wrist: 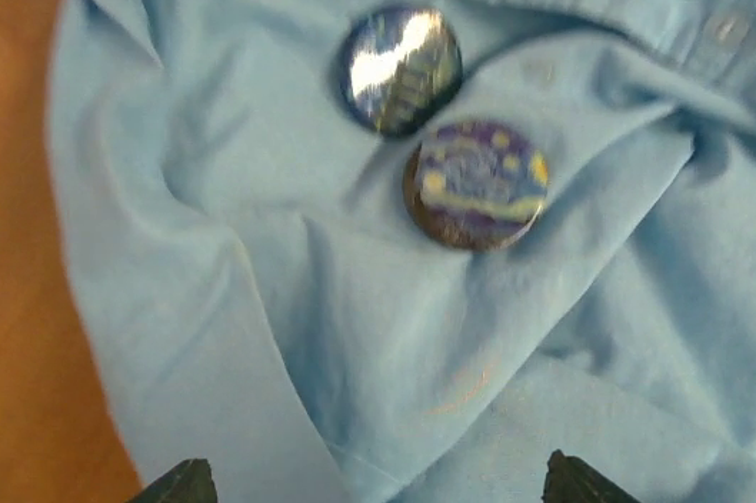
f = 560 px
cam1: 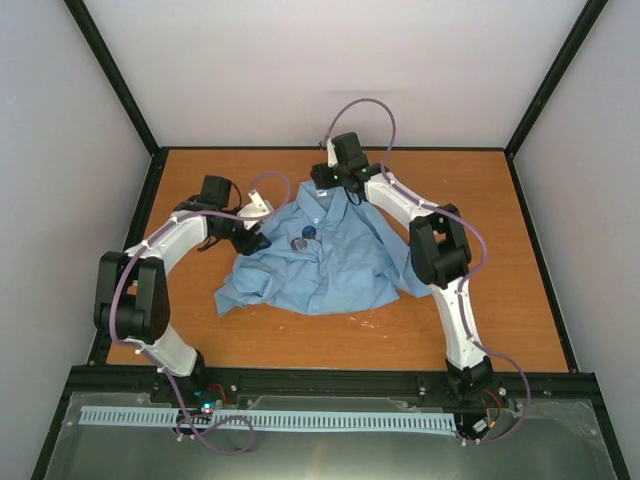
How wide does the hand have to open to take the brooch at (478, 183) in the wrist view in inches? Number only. 1.7
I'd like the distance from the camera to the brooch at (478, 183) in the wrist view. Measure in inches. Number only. 6.7
